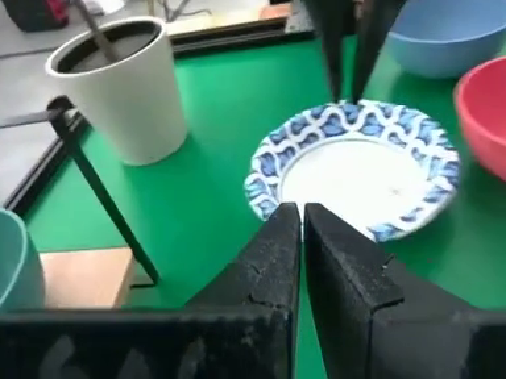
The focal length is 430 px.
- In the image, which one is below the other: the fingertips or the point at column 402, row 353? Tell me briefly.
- The point at column 402, row 353 appears below the fingertips in the image.
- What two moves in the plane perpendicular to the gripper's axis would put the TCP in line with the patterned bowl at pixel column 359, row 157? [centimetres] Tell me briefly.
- You'd move 8.4 centimetres right and 9.8 centimetres down.
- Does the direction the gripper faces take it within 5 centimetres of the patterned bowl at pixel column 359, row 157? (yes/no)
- no
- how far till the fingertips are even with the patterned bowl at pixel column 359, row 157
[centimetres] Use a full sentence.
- The remaining forward travel before the fingers are even with the patterned bowl at pixel column 359, row 157 is 29.7 centimetres.
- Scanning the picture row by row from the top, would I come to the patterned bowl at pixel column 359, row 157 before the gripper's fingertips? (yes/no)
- Yes.
